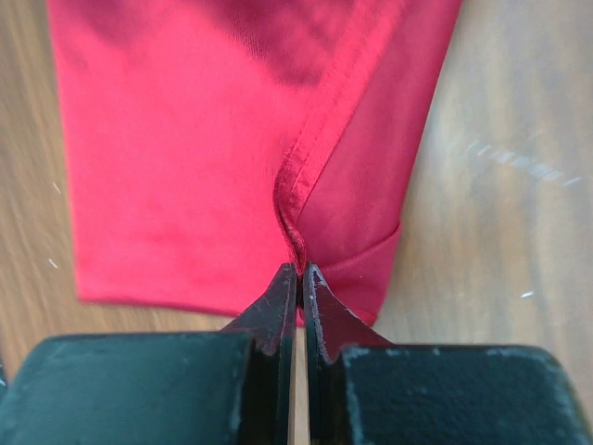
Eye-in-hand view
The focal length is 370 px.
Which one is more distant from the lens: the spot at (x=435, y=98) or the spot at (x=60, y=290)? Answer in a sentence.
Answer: Comparing the spot at (x=435, y=98) with the spot at (x=60, y=290), the object at greater depth is the spot at (x=60, y=290).
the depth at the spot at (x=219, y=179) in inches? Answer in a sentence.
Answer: The camera is separated from the spot at (x=219, y=179) by 7.2 in.
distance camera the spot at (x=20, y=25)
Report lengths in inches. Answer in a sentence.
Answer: The spot at (x=20, y=25) lies at roughly 7.9 in from the camera.
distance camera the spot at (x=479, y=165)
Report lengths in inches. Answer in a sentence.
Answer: As far as I can tell, the spot at (x=479, y=165) is 6.2 in from the camera.
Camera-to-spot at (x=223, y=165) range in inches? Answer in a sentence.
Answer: The camera sees the spot at (x=223, y=165) at a depth of 7.1 in.
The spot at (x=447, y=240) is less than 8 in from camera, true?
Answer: yep
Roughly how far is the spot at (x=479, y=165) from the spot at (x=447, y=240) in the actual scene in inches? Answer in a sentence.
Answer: The Euclidean distance from the spot at (x=479, y=165) to the spot at (x=447, y=240) measures 1.4 in.
